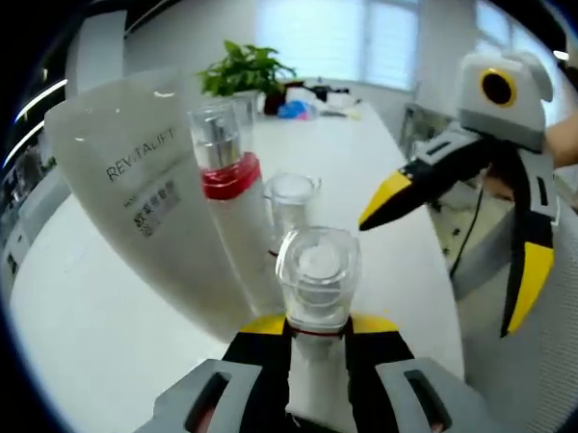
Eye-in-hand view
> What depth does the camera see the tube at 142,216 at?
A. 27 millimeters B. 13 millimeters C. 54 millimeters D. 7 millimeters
C.
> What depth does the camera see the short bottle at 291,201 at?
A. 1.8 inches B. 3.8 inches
B.
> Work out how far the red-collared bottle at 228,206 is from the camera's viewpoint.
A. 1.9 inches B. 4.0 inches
B.
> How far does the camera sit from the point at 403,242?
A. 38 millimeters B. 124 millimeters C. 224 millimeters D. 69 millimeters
C.
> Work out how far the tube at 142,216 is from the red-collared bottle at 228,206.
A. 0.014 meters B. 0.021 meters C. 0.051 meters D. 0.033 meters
C.
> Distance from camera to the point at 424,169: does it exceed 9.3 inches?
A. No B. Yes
A.
